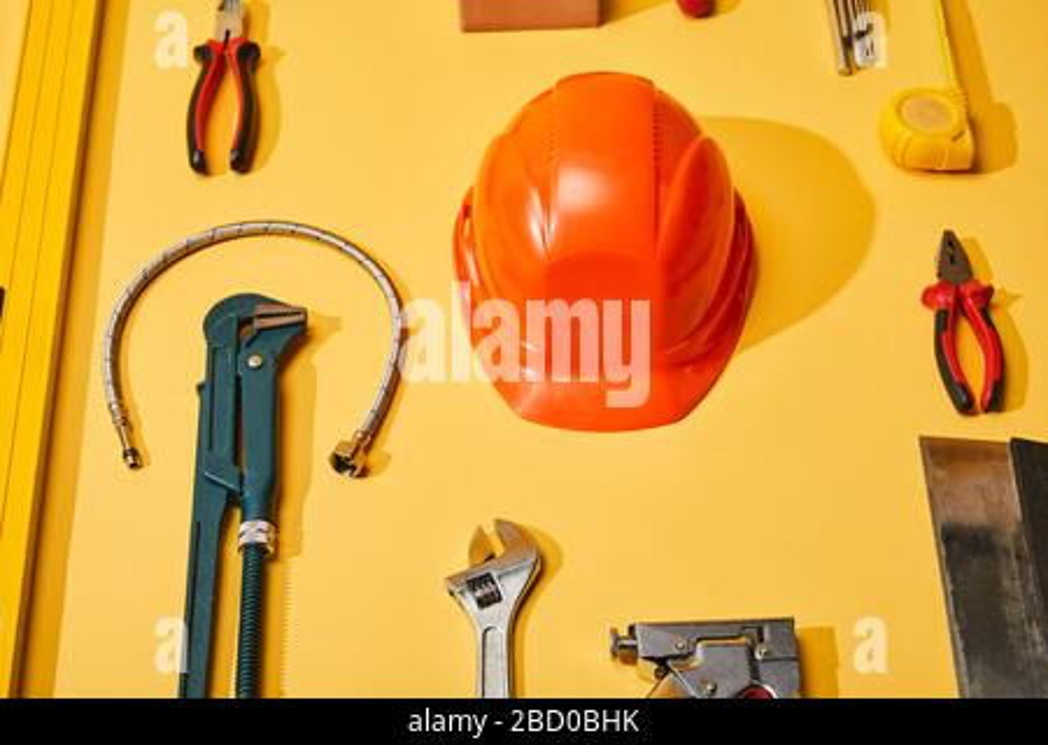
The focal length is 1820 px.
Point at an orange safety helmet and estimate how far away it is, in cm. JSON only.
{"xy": [599, 247], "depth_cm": 141.8}
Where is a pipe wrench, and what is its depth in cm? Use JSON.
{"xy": [236, 473], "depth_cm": 144.9}
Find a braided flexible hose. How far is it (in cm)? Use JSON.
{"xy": [241, 231], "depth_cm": 157.7}
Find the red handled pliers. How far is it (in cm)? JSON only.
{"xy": [979, 317], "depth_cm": 150.1}
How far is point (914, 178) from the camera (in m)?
1.60
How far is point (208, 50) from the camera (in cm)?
166.6
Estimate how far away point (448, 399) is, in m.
1.51
